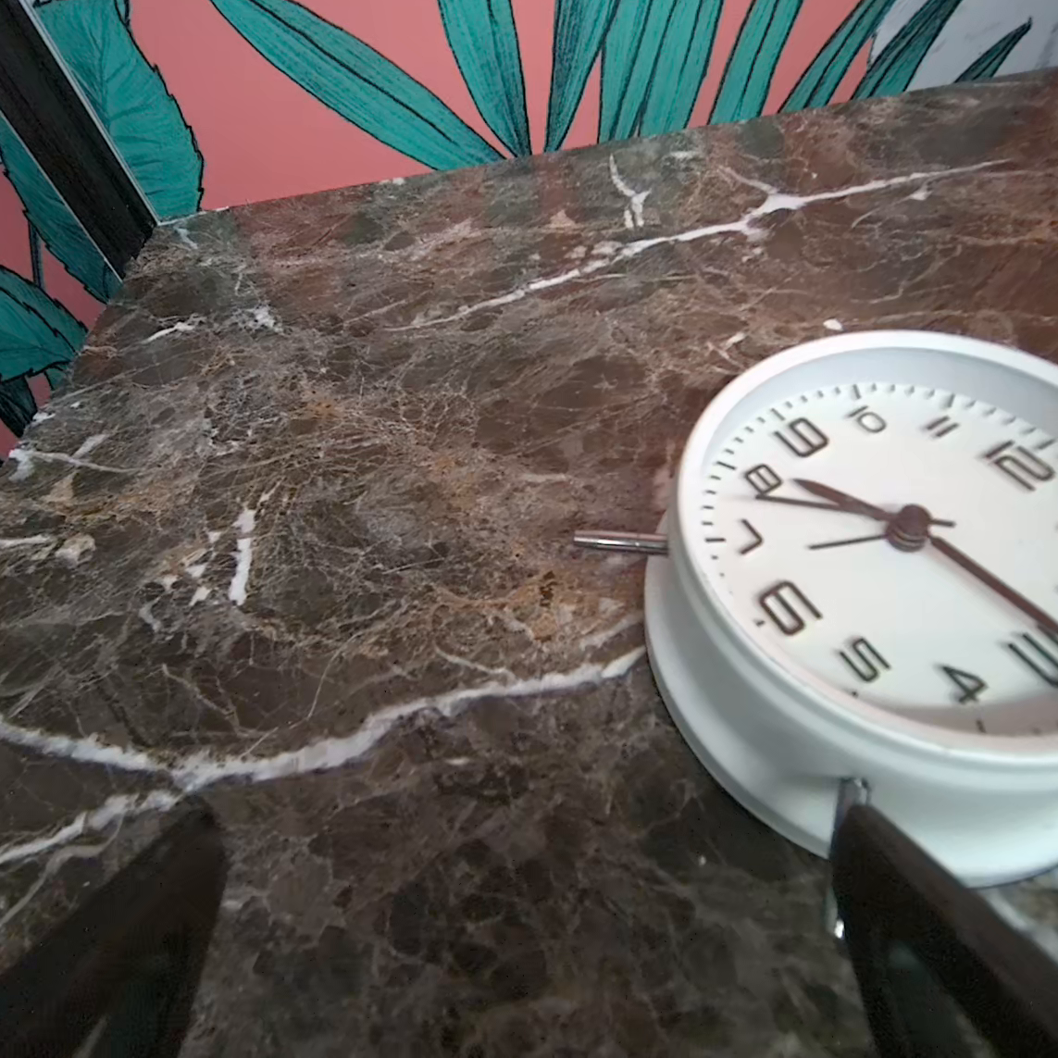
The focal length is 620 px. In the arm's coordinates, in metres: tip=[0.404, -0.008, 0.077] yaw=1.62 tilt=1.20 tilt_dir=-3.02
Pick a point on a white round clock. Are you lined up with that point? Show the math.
White round clock: at (951, 581)
Spot straight below the gripper: (565, 921)
Gap right in the image ≈ 0.087 m
Gap up in the image ≈ 0.046 m
Image right, in the arm's axes = (cos(yaw), sin(yaw)) = (cos(1.62), sin(1.62)) = (-0.049, 0.999)
Image up, in the arm's axes = (-sin(yaw), cos(yaw)) = (-0.999, -0.049)
Move = gap right × image right + gap up × image up = 0.087 × (-0.049, 0.999) + 0.046 × (-0.999, -0.049) = (-0.050, 0.085) m
Target = tip + move = (0.404, -0.008) + (-0.050, 0.085) = (0.354, 0.077) m
Distance to move = √((-0.050)² + 0.085²) = 0.099 m
Lined up (within 0.02 m)? 0.099 ≥ 0.02, so no
